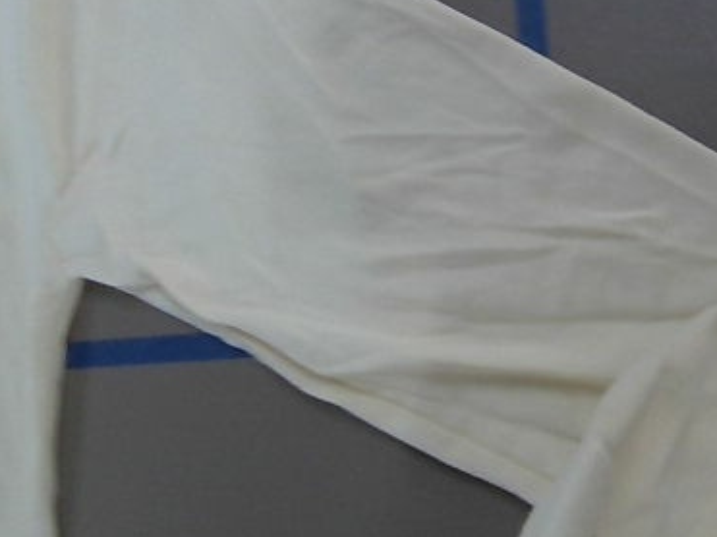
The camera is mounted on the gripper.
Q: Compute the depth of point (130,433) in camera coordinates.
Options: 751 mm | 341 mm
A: 341 mm
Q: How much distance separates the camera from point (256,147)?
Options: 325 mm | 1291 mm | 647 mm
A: 325 mm
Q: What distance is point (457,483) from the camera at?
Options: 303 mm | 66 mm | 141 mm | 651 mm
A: 303 mm
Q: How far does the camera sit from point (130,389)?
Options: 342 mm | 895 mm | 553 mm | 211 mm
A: 342 mm
